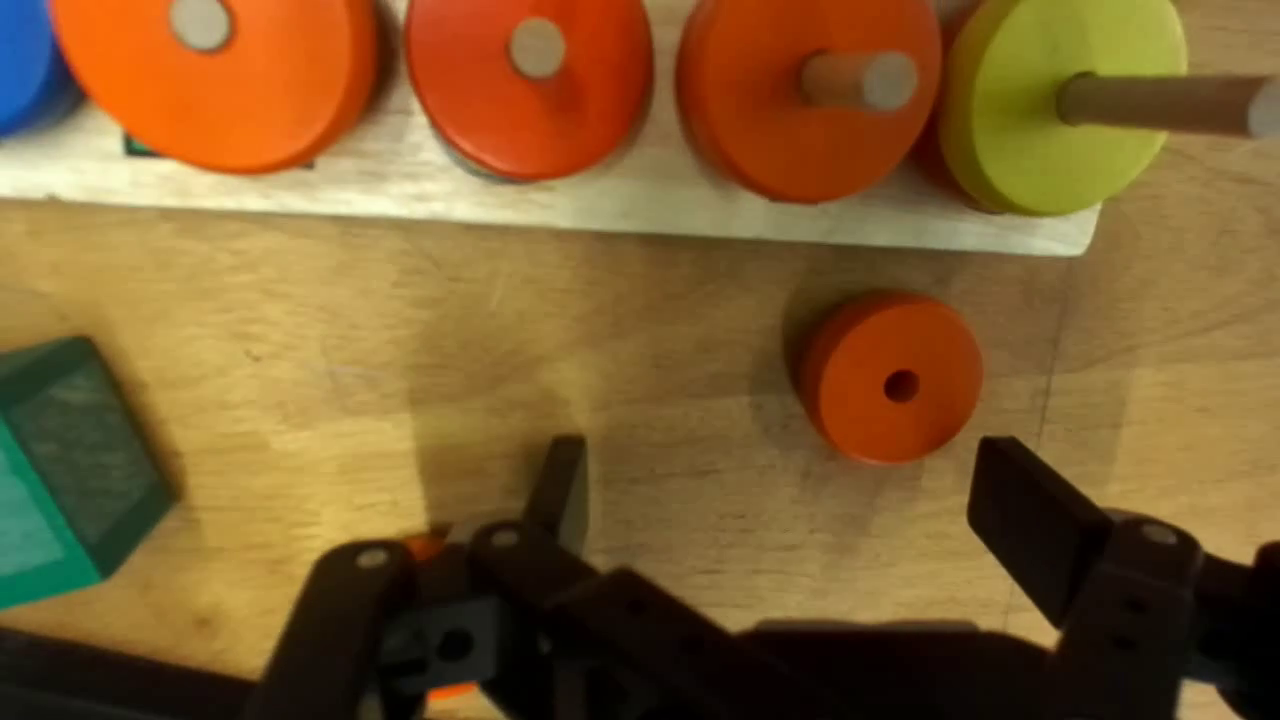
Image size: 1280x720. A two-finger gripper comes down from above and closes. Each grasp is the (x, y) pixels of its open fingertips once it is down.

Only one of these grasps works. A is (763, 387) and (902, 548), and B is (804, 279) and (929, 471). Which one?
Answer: B

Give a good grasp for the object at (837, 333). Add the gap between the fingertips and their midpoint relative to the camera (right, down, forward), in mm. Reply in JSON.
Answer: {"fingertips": [[791, 473], [981, 264]], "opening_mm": 59, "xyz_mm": [51, 2, 157]}

